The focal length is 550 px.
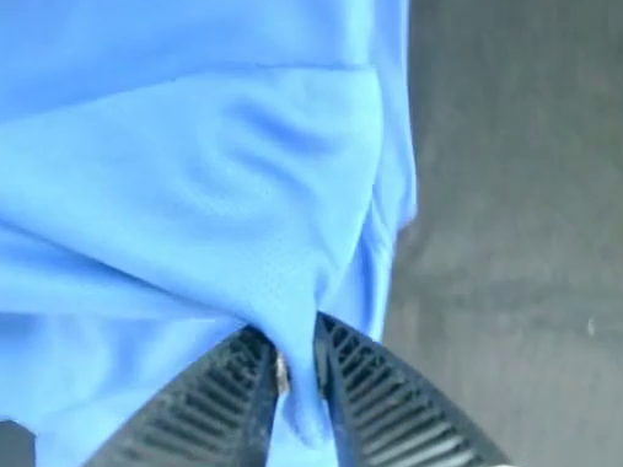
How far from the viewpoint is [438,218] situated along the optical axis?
0.20 m

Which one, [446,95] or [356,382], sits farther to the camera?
[446,95]

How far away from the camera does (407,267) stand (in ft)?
0.69

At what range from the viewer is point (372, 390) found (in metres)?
0.10

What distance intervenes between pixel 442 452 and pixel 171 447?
4.3 centimetres

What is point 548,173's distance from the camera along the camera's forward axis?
19.9 centimetres

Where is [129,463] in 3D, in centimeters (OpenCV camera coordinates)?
(-2.7, 3.4, 8.4)

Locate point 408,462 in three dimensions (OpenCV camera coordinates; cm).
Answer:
(1.5, 3.6, 8.5)

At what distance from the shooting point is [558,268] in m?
0.21

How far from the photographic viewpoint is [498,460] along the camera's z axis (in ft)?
0.27

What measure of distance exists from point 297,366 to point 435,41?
0.413 feet

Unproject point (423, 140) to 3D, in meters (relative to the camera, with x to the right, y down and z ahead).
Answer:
(0.040, -0.033, 0.198)

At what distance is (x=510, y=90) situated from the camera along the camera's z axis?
19.3cm

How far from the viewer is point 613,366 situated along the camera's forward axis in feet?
0.72

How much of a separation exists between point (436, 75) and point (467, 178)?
0.04 meters

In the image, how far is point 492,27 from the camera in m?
0.19

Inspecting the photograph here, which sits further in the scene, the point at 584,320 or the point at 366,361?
the point at 584,320

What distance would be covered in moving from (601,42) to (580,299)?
9.5 cm

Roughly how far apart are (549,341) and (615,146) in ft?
0.26

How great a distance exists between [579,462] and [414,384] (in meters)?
0.18

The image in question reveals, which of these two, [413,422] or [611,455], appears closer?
[413,422]
